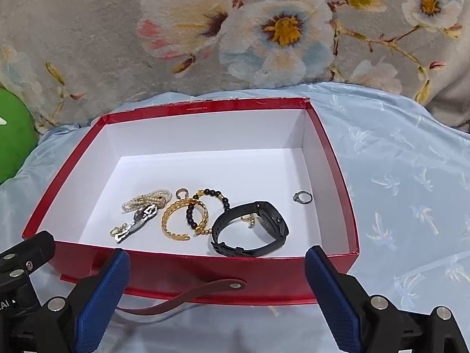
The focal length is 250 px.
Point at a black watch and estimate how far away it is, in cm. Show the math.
Location: (272, 221)
Edge pixels: (211, 229), (288, 229)
Size in pixels = 288 − 211 = 77 px
True size ≈ 8.4 cm
Distance = focal length × true size / size in pixels = 250 × 8.4 / 77 = 27.3 cm
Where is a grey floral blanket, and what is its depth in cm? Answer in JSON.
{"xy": [89, 12], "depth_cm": 33.6}
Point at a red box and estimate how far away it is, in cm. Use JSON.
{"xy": [249, 149], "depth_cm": 40.2}
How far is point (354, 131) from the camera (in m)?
0.37
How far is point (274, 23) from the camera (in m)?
0.36
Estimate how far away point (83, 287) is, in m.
0.08
